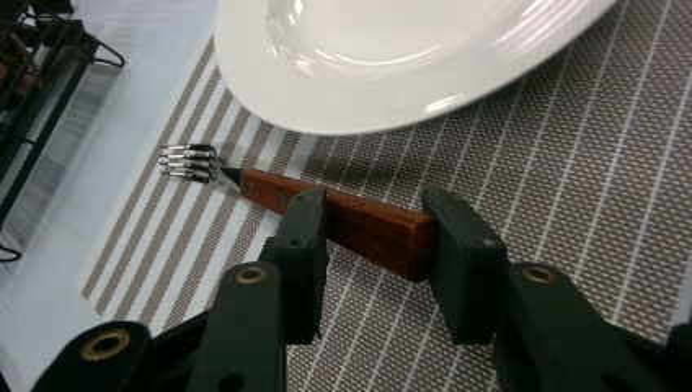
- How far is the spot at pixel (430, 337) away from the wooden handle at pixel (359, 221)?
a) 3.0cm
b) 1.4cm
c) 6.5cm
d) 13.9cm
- c
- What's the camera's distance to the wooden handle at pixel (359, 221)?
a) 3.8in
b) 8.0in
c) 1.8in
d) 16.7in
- a
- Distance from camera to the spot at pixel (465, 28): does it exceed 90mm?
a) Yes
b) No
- a
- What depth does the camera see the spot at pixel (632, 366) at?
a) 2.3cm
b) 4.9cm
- b
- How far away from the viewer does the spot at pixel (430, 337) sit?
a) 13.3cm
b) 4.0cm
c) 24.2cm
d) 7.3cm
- a
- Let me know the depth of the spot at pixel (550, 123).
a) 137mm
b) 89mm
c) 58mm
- a
